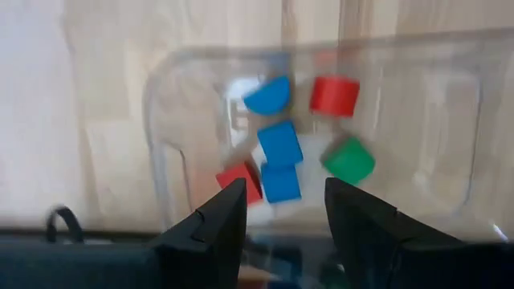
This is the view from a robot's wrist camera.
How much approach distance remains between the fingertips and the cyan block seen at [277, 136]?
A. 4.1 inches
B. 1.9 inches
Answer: A
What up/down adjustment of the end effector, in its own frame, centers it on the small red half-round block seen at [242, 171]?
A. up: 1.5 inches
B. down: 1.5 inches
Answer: B
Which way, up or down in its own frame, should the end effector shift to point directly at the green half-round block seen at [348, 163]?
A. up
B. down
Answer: B
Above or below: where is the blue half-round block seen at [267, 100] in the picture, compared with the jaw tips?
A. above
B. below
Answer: A
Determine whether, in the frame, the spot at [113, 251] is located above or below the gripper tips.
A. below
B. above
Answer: A
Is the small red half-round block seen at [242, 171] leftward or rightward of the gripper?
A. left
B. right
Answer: A
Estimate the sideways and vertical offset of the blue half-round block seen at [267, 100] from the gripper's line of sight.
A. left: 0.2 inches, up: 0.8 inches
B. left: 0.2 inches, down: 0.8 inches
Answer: A
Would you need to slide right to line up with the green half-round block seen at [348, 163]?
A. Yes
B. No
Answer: A
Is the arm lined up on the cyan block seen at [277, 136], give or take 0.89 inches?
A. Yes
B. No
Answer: A
